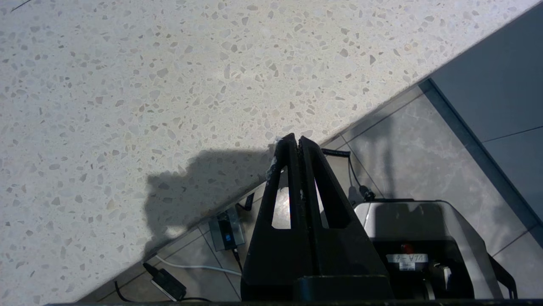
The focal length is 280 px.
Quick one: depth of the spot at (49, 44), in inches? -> 5.6 inches
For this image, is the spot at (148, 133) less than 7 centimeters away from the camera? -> no
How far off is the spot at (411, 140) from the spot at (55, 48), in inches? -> 42.4 inches
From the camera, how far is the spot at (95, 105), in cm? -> 13.9 centimeters
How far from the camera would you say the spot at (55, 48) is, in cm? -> 14.2 centimeters
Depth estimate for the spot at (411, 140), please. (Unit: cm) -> 101.7 centimeters
